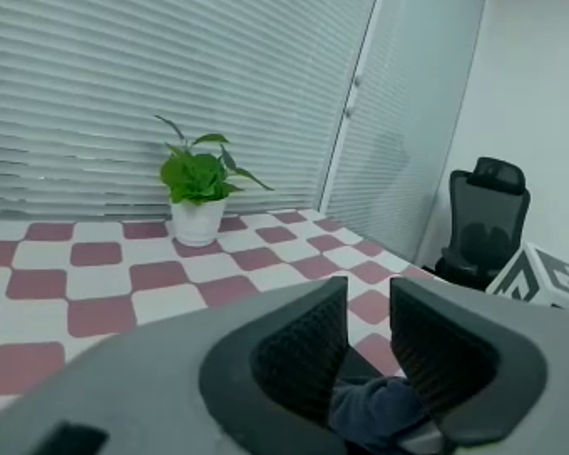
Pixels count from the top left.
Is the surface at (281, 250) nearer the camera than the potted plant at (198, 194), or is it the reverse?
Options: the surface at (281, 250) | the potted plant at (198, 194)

the potted plant at (198, 194)

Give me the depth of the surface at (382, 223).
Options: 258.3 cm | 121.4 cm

121.4 cm

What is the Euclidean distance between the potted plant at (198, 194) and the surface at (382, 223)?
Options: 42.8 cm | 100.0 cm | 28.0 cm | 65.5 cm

100.0 cm

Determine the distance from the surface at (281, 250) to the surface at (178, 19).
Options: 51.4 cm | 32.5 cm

51.4 cm

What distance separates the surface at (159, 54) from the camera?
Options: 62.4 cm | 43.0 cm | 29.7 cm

43.0 cm

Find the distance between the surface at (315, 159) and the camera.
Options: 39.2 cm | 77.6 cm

77.6 cm

